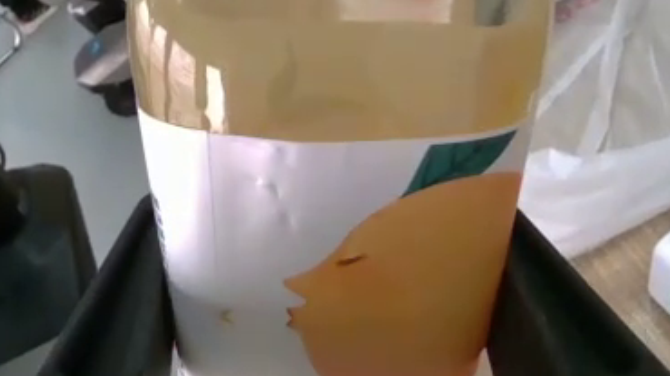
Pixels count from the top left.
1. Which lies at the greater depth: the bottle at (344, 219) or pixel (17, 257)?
The more distant is pixel (17, 257).
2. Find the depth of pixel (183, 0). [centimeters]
I'd say 7.3 centimeters.
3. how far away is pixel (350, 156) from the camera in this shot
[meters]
The camera is 0.073 meters from pixel (350, 156).
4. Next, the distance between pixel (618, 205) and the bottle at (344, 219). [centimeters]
Around 25.1 centimeters, point to point.
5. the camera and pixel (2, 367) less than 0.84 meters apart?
yes
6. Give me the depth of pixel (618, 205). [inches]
Around 11.5 inches.
